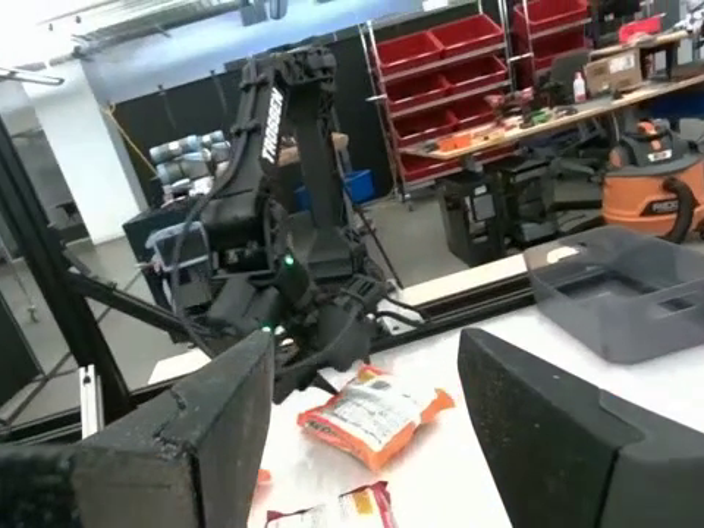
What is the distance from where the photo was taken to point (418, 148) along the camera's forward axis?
127.73 inches

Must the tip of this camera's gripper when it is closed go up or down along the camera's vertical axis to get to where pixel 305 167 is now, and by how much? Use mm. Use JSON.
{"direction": "up", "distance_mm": 142}

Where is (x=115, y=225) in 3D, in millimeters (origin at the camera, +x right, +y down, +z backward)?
(-2338, -384, -4514)

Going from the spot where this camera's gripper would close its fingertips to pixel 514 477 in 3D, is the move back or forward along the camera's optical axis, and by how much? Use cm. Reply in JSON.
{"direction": "back", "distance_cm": 2.6}

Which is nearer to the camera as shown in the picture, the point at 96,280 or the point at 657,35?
the point at 96,280

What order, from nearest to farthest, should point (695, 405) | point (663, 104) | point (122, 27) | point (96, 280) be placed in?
point (695, 405)
point (96, 280)
point (663, 104)
point (122, 27)

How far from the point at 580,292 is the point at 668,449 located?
67.2cm

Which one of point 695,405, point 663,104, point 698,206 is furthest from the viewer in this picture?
point 663,104

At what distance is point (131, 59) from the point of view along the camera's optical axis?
14.105 ft

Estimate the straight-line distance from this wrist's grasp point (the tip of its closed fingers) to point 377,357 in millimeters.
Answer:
546

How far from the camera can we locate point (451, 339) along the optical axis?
639mm

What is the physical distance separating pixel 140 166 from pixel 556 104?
140.29 inches

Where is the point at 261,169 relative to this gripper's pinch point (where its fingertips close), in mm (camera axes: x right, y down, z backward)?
(-90, -110, -340)

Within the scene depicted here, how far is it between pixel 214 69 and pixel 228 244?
4.450 metres

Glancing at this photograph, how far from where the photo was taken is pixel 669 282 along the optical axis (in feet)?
1.877

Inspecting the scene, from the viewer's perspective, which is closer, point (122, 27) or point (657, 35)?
point (657, 35)

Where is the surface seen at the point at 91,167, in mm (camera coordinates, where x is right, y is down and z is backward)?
(-2519, -929, -4406)

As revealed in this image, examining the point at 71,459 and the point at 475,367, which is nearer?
the point at 71,459

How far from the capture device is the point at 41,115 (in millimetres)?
4312

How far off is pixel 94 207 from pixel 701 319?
4.945m

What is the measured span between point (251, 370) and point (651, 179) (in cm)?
277.3

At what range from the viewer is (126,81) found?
4343 mm

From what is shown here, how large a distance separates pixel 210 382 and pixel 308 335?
42.4 centimetres

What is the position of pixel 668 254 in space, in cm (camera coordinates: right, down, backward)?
(35.9, -1.1, -56.5)

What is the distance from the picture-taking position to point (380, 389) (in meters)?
0.523

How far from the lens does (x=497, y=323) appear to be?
646 millimetres

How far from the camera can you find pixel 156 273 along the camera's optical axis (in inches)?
104.99
